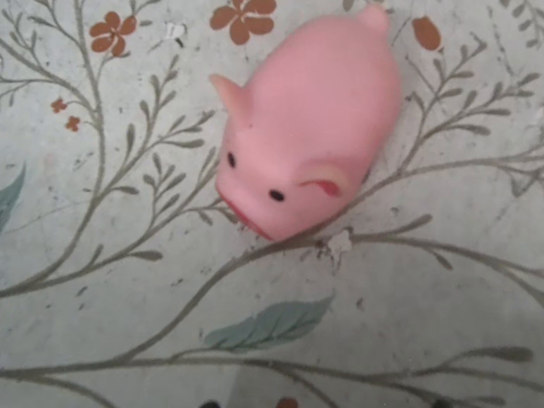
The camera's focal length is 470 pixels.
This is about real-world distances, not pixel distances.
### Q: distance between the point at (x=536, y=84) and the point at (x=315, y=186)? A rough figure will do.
6 cm.

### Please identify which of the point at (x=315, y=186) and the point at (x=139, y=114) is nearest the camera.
The point at (x=315, y=186).

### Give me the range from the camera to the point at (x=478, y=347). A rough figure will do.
10 cm.

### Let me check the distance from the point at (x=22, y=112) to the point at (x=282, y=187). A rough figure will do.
8 cm.

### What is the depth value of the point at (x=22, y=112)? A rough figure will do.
13 cm.

